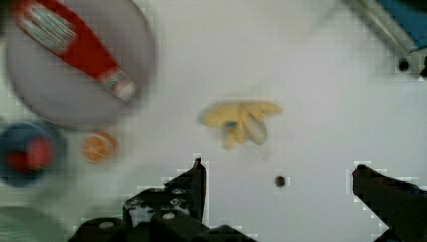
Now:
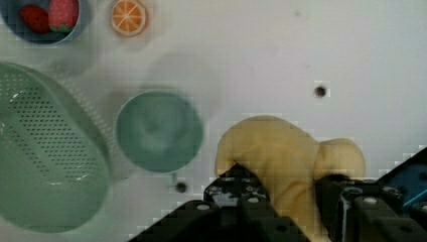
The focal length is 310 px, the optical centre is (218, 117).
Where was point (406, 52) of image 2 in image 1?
out of view
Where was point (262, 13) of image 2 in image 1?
out of view
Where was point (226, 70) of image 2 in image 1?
out of view
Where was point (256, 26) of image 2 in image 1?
out of view
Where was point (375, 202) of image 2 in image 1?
on the gripper
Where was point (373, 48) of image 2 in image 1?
out of view
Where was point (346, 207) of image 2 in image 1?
on the gripper
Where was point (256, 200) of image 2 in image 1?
on the gripper
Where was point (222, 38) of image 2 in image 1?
out of view
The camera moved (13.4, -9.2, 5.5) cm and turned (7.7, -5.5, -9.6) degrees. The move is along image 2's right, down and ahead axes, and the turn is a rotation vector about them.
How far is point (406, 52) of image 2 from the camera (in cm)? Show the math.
In image 1: out of view, so can't triangulate
Depth ≈ 48.6 cm
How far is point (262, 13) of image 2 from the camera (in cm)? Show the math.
In image 1: out of view, so can't triangulate
Depth ≈ 49.9 cm
